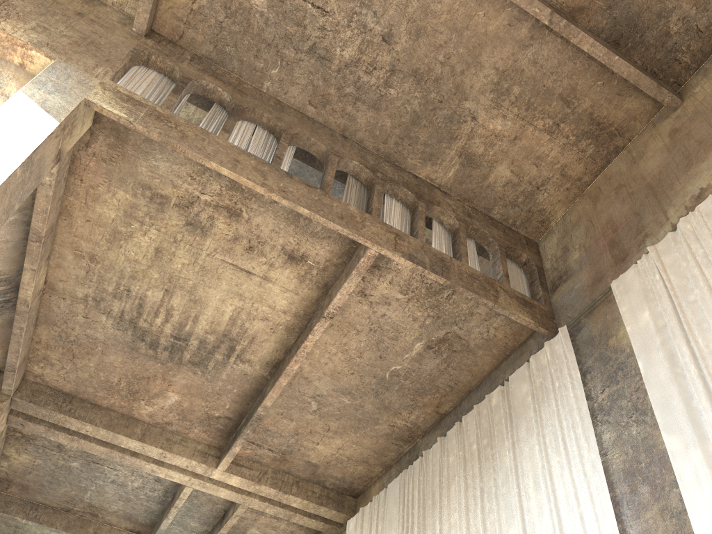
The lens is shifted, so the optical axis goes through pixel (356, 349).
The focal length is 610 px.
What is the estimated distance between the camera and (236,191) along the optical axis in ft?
31.2

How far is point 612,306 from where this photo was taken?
938 centimetres

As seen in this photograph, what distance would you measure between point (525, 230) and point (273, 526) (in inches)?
403

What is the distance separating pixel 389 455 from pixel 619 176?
7.47m

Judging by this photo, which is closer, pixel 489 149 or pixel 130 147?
pixel 130 147

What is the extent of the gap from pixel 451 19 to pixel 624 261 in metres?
4.64

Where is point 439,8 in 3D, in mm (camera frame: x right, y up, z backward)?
(1288, 5285, -9471)

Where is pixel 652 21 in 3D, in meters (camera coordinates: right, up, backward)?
(4.55, 5.02, -9.37)

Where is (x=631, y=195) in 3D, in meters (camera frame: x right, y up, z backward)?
(4.54, 2.53, -10.06)

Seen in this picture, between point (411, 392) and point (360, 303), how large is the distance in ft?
8.28

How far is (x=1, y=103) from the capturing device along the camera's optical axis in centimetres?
830

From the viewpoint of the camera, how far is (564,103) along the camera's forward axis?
33.9 ft

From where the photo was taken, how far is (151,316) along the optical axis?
11.5 m

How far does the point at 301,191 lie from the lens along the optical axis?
920cm

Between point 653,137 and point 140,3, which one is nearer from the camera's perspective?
point 140,3

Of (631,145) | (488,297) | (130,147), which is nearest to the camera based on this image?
(130,147)

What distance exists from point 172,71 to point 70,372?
6.57m

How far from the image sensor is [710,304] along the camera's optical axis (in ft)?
24.3

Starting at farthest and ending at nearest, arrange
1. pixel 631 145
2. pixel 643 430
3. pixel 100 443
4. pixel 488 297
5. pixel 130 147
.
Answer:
pixel 100 443, pixel 631 145, pixel 488 297, pixel 130 147, pixel 643 430

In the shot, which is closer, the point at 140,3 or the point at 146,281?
the point at 140,3

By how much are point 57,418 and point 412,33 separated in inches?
408

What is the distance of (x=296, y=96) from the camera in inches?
417

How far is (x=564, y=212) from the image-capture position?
38.6 feet
